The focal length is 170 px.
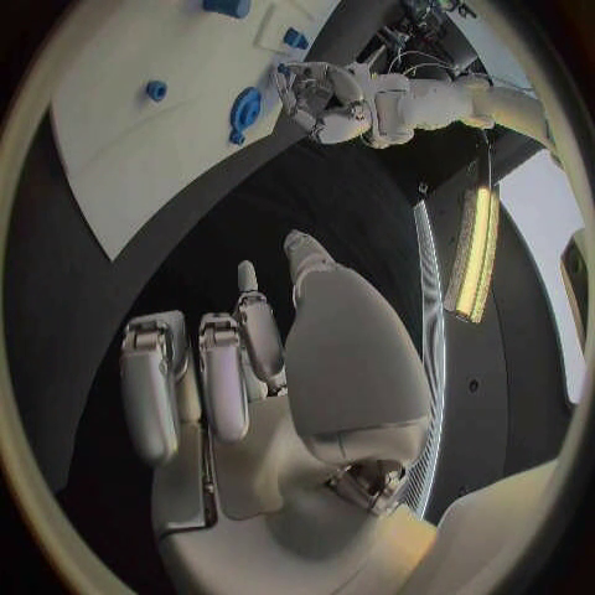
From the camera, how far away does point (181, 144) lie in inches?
5.57

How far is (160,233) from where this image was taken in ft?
0.692

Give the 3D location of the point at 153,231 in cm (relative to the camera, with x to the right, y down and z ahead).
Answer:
(-21.0, -7.8, 18.9)

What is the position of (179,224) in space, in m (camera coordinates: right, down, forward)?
(-0.209, -0.104, 0.251)

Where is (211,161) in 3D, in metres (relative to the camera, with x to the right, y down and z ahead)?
(-0.135, -0.176, 0.219)

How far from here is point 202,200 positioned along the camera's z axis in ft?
0.927

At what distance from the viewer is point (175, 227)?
9.61 inches

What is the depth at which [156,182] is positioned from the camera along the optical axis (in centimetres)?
14.1

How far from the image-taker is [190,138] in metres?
0.147

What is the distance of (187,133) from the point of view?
13.8cm

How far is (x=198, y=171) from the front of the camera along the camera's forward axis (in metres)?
0.207

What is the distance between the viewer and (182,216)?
9.76 inches
